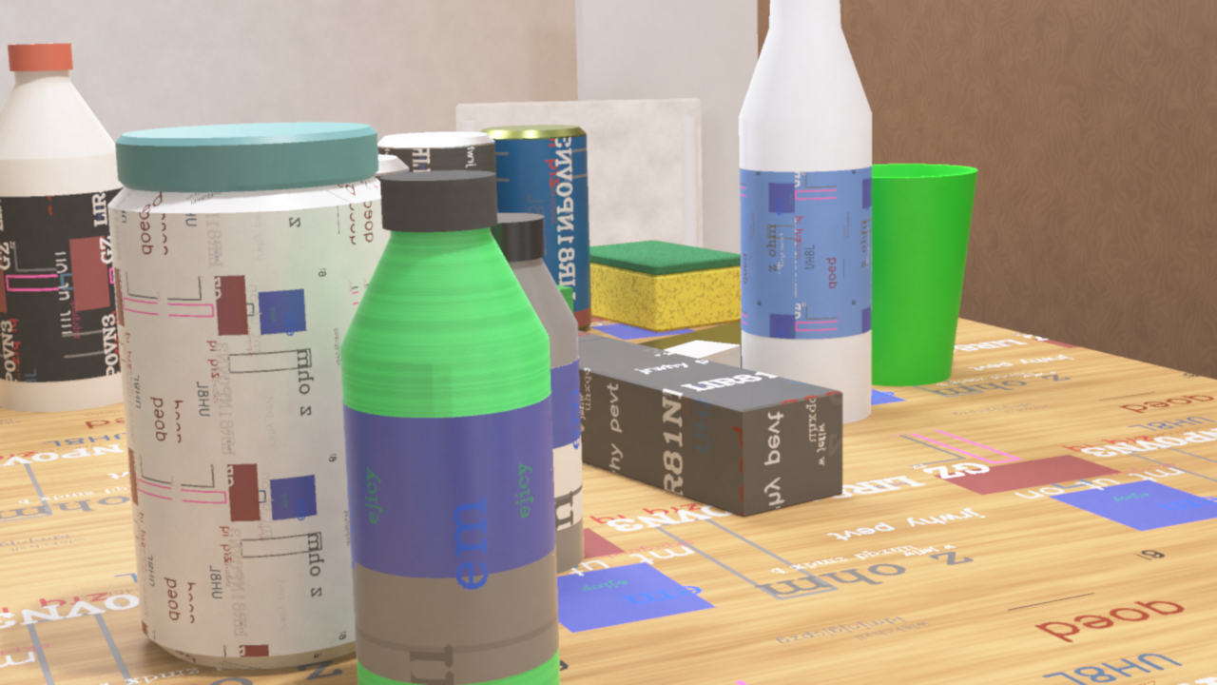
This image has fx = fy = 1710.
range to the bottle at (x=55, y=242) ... 830 mm
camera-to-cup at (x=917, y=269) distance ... 836 mm
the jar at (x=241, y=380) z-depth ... 473 mm
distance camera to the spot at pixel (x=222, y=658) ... 490 mm
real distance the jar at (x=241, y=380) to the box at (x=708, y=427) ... 221 mm
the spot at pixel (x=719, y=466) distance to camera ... 641 mm
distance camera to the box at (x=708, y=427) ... 644 mm
